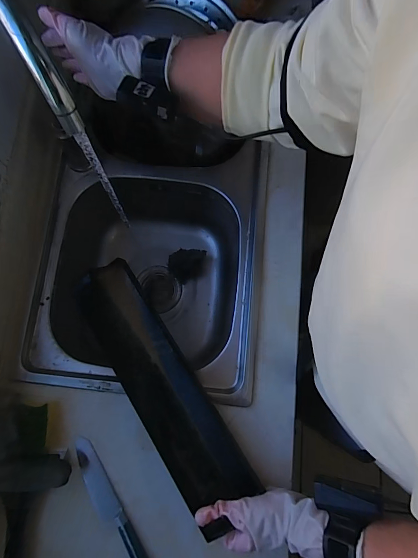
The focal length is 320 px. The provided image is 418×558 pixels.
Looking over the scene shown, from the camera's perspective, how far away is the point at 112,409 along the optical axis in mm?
504

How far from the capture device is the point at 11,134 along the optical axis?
512 millimetres

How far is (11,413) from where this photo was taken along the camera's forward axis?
45.3 cm

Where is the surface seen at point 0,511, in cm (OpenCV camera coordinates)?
(-34.3, 38.2, 49.2)

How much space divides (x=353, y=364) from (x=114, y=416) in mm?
388

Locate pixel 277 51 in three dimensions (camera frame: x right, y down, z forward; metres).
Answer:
(0.068, -0.227, 0.335)

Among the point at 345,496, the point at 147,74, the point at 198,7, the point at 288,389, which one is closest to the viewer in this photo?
the point at 345,496

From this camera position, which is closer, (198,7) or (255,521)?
(255,521)

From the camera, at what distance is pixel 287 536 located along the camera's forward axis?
0.371 metres

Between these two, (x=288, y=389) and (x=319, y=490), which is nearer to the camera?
(x=319, y=490)

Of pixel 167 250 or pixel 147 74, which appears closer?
pixel 147 74

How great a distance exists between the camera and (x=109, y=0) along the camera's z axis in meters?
0.643

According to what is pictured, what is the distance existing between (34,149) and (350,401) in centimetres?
60.2

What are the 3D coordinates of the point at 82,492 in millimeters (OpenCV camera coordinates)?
(-191, 322, 458)

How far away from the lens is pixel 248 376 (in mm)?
514

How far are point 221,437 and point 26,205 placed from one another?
49.4 cm

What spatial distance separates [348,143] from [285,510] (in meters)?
0.426

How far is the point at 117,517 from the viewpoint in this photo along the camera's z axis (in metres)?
0.449

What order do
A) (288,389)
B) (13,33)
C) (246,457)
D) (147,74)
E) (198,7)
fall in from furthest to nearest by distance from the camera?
(198,7), (288,389), (246,457), (147,74), (13,33)

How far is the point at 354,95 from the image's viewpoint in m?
0.284

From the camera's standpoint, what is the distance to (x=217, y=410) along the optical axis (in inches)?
19.05

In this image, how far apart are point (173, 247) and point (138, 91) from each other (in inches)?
14.95

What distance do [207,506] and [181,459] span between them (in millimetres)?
64
